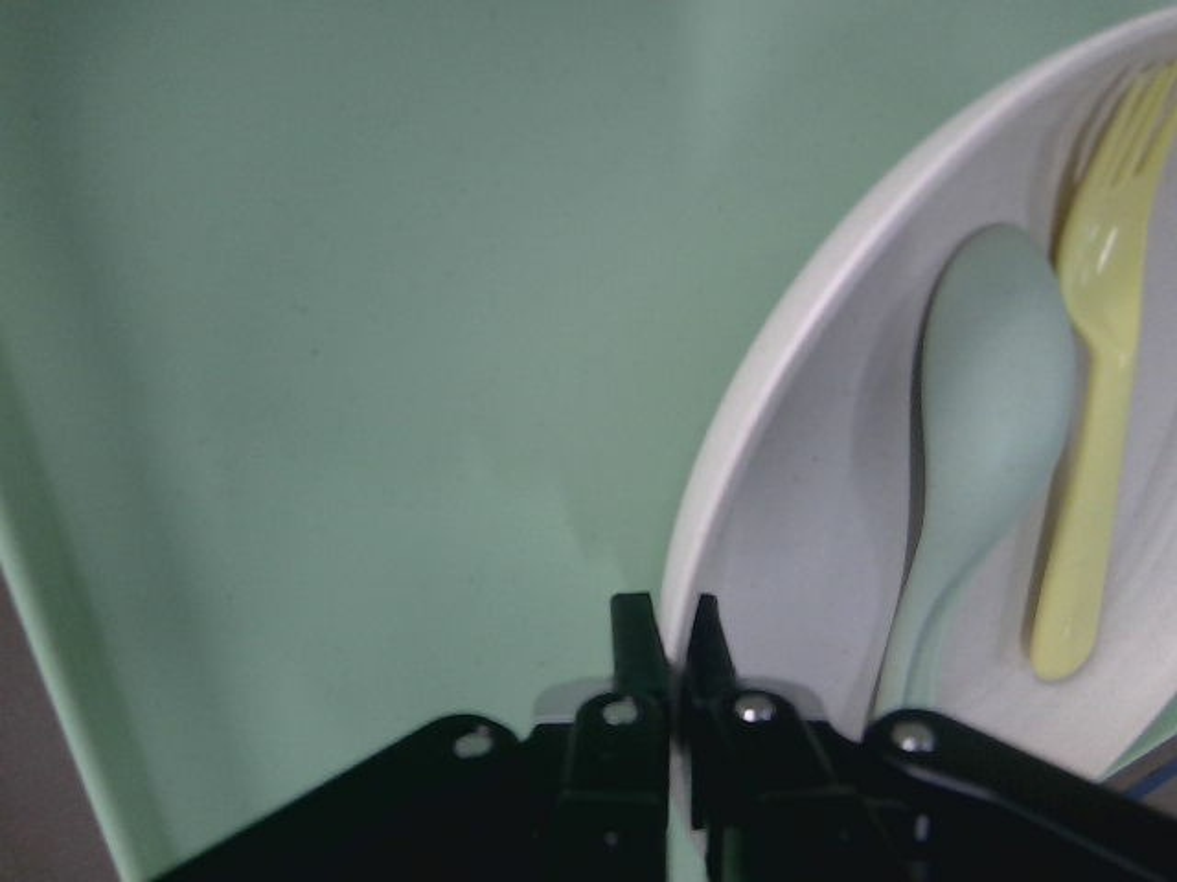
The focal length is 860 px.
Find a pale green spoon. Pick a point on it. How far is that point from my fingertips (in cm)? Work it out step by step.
Where the fingertips would meet: at (665, 647), depth ≈ 15.9 cm
Pale green spoon: at (999, 344), depth ≈ 17.3 cm
Ahead = object depth − fingertip depth = 17.3 − 15.9 = 1.4 cm
Right of the fingertips ≈ 6.8 cm
Down from the fingertips ≈ -5.8 cm
Total distance = √(ahead² + right² + down²) = √(1.4² + 6.8² + (-5.8)²) = 9.0 cm
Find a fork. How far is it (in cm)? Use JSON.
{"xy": [1106, 234], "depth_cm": 17.7}
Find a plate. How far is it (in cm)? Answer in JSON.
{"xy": [799, 513], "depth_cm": 18.0}
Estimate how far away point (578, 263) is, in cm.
16.0
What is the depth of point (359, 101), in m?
0.136
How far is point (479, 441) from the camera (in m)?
0.160
